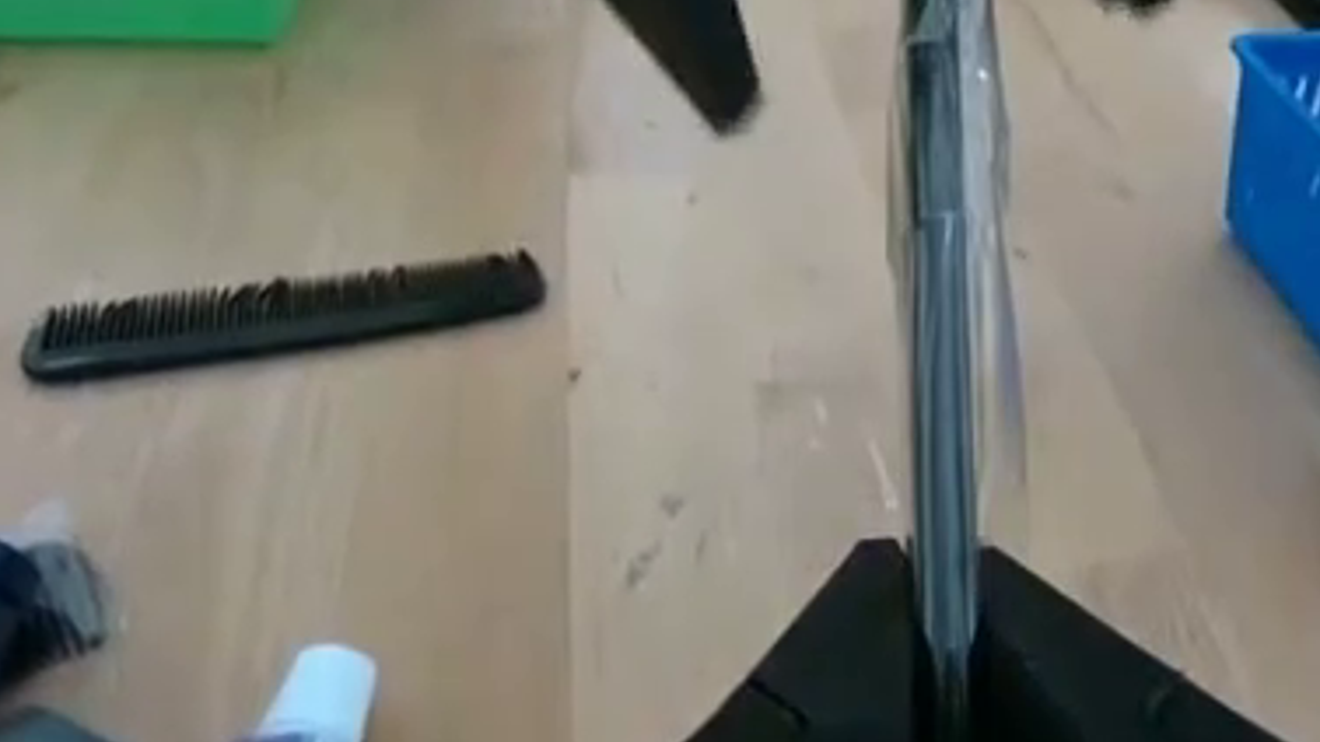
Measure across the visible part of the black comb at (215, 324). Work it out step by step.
True size ≈ 12.6 cm
Edges: (27, 348), (545, 283)
Size in the image = √((545 − 27)² + (348 − 283)²) = 522 px
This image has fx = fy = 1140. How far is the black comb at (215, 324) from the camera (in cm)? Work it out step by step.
Distance = focal length × true size / size in the image = 1140 × 12.6 / 522 = 27.5 cm
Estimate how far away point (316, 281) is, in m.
0.305
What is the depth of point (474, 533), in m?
0.250
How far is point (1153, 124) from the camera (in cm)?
40.2
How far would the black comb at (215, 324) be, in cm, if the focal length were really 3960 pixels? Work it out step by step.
Distance = focal length × true size / size in the image = 3960 × 12.6 / 522 = 95.6 cm
